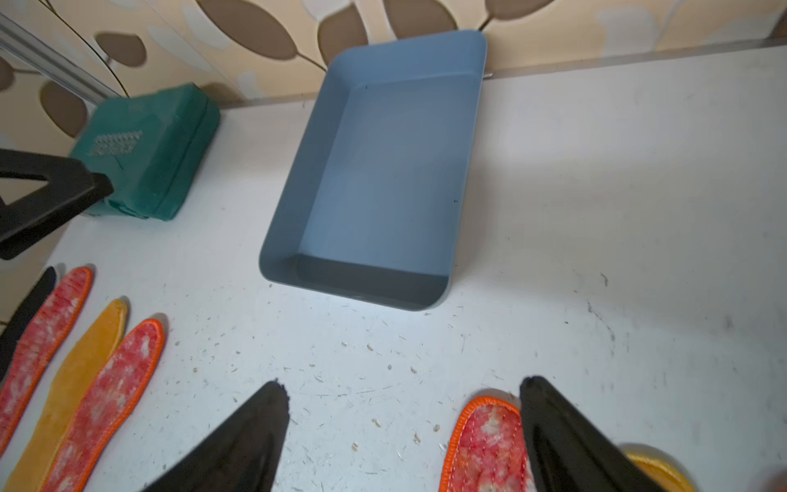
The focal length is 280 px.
[request] vertical gripper-frame offset to the hidden red insole at (x=487, y=453)? [mm]
[reply] 117 down
[request] 110 millimetres forward along the gripper axis — would that still leave it short of the hidden red insole at (x=487, y=453)? Answer yes or no.
[reply] No.
[request] what sideways move puts the gripper in line with the hidden red insole at (x=487, y=453)? [mm]
[reply] 59 right
